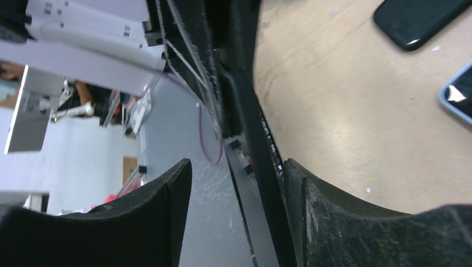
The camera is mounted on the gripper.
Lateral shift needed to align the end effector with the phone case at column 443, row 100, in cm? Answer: It comes to 19.5cm right.
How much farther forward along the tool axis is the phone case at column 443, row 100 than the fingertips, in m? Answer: About 0.088m along the axis.
